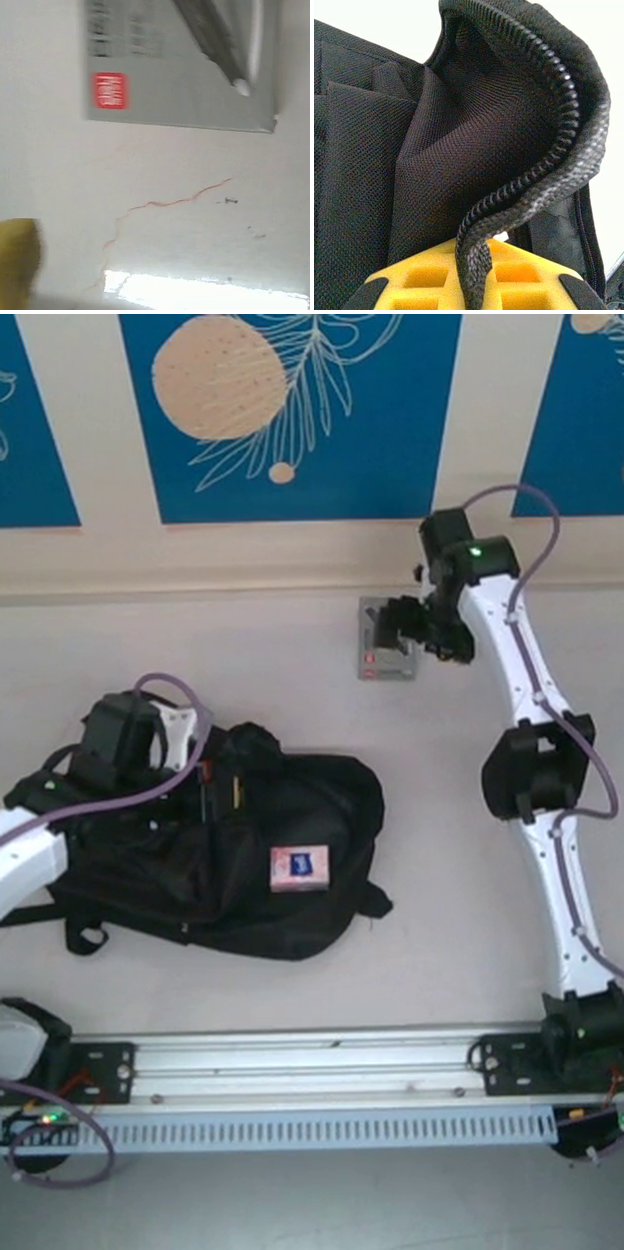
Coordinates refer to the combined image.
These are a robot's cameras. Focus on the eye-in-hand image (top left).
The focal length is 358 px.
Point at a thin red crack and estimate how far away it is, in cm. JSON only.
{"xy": [175, 202], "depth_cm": 19.4}
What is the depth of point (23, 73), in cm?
20.4
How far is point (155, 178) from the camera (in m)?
0.19
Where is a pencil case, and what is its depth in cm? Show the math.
Position in the image: (184, 9)
Edge pixels: (84, 11), (278, 11)
Size in the image = 278 - 84 = 194 px
True size ≈ 8.2 cm
Depth = focal length × true size / size in the image = 358 × 8.2 / 194 = 15.1 cm
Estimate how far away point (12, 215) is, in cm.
22.3
